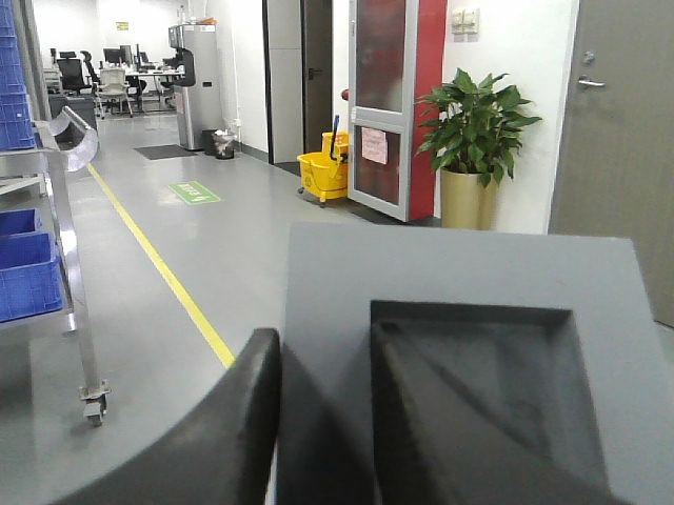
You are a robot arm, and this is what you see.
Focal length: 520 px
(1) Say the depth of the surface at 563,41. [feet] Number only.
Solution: 7.9
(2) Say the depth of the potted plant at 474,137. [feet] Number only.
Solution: 8.3
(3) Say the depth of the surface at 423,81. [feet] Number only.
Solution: 10.0
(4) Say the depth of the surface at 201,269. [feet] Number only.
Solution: 9.3
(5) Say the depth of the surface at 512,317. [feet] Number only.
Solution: 0.5
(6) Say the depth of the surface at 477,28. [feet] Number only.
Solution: 9.2
